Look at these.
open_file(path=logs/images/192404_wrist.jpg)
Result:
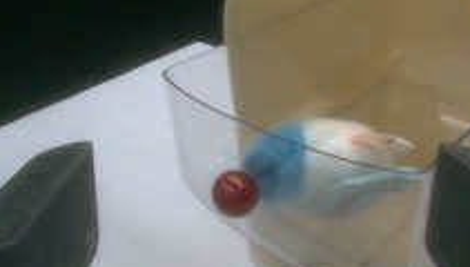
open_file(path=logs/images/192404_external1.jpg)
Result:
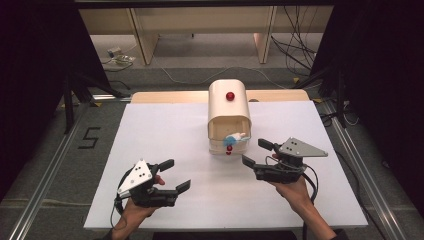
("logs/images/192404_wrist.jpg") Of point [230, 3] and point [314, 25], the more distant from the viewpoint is point [314, 25].
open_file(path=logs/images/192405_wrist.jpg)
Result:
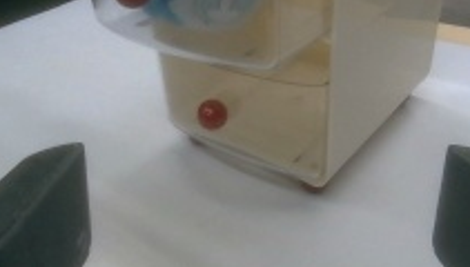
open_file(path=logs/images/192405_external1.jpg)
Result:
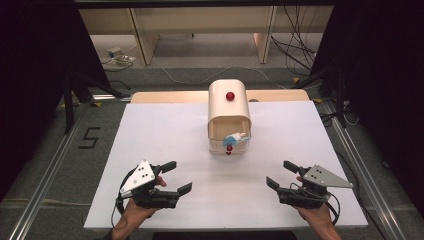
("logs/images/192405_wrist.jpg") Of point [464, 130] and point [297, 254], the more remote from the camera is point [464, 130].
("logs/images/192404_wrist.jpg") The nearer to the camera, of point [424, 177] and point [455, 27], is point [424, 177].
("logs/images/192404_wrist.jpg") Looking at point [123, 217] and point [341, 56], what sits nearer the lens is point [341, 56].
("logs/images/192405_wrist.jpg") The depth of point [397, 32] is 0.291 meters.
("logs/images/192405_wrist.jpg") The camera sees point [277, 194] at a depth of 0.299 meters.
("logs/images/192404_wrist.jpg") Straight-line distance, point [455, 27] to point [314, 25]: 0.101 meters.
